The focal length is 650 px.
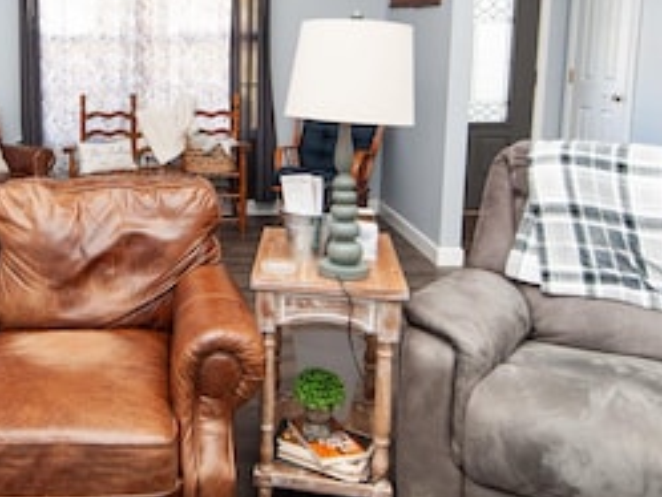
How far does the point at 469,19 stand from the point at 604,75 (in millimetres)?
1578

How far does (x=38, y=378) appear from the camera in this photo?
1.49 m

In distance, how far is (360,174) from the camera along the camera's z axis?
9.15 ft

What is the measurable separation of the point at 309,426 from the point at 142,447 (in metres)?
0.66

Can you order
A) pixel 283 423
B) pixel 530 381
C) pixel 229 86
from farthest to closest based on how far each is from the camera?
pixel 229 86 → pixel 283 423 → pixel 530 381

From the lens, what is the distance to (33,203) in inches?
70.8

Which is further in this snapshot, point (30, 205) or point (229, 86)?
point (229, 86)

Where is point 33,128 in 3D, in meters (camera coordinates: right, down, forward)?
(-2.20, -0.87, 4.38)

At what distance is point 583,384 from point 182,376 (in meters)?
0.94

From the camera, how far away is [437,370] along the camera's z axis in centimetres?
174

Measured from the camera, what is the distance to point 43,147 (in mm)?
4256

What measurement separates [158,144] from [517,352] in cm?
285

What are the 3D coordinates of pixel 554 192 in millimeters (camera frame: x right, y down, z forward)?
(593, -183, 2087)

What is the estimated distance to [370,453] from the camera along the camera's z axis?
1.89 metres

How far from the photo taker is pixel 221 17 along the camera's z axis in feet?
14.8

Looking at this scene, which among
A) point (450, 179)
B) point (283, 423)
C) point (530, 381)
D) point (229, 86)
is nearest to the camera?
point (530, 381)

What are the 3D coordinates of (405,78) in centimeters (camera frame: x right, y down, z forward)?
(18, -45, 176)

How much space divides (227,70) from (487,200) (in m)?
2.95

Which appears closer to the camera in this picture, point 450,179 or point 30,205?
point 30,205

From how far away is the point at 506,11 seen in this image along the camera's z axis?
16.5 ft

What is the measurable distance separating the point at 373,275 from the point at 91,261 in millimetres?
788

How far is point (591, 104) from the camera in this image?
16.0 feet

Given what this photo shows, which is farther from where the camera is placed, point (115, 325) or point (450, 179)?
point (450, 179)
